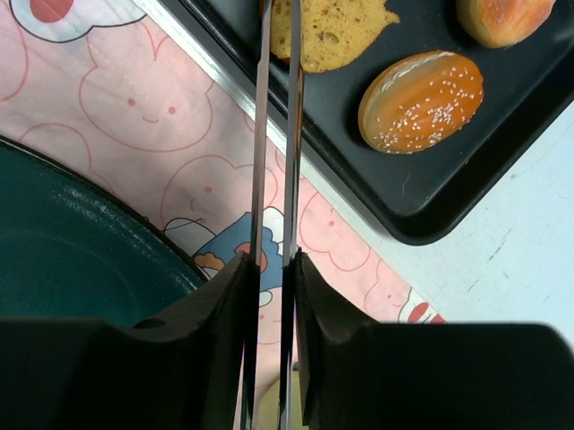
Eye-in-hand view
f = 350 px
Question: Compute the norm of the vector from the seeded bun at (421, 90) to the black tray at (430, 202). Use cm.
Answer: 10.0 cm

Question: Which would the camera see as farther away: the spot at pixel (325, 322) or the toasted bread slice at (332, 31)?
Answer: the toasted bread slice at (332, 31)

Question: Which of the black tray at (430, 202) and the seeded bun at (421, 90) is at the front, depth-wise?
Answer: the seeded bun

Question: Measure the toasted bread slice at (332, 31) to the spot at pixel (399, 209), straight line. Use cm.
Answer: 13.4 cm

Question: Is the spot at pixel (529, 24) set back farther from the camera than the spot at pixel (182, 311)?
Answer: yes

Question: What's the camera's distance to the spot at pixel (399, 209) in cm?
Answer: 26.3 cm

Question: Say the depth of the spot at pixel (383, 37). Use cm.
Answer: 21.8 cm

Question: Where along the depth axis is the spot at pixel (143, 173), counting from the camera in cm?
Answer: 19.8 cm

